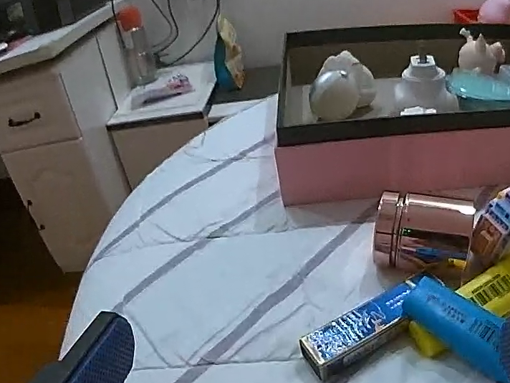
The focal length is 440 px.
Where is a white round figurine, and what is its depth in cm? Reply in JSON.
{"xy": [332, 95], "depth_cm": 36.3}
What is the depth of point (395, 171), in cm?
29.2
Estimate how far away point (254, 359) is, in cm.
20.1
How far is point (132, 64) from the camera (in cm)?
128.5
